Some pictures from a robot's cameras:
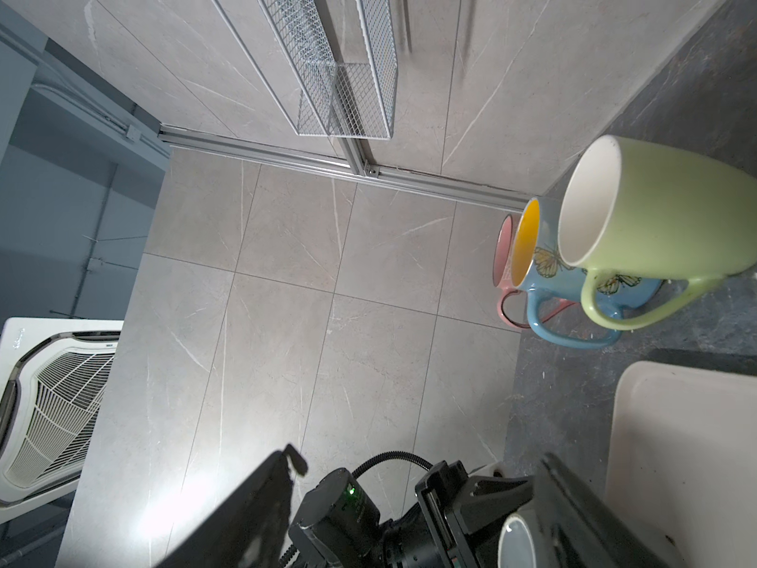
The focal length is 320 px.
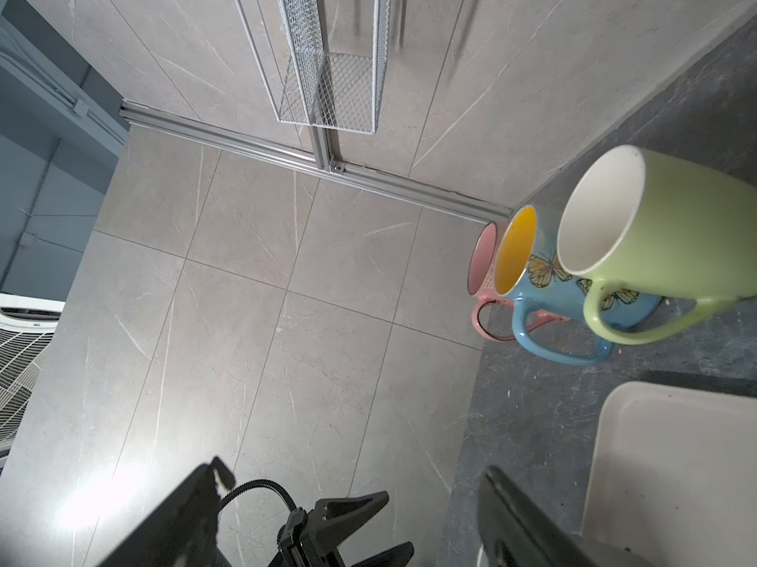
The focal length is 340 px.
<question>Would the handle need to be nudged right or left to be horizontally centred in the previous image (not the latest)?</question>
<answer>Left</answer>
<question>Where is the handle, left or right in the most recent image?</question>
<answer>Right</answer>
